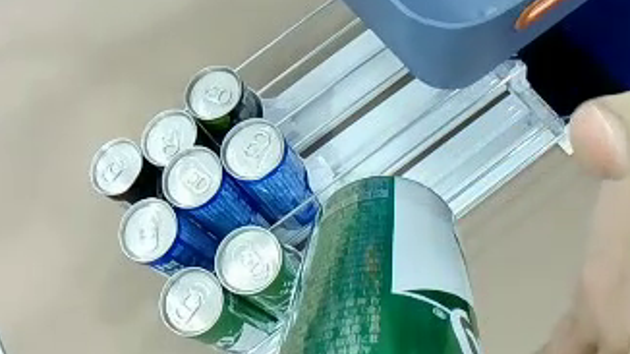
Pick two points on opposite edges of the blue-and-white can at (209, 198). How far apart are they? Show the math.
True size ~ 4.4 cm
Endpoints: (187, 214), (233, 181)
Apparent size = sqrt((233 - 187)**2 + (214 - 181)**2) = 57 px
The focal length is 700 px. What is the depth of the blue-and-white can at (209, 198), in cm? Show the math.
Depth = focal length * true size / apparent size = 700 * 4.4 / 57 = 54.0 cm
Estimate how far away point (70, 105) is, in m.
0.759
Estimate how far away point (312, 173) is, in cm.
66.5
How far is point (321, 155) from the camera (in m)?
0.671
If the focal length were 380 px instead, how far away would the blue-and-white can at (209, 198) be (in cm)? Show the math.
Depth = focal length * true size / apparent size = 380 * 4.4 / 57 = 29.3 cm
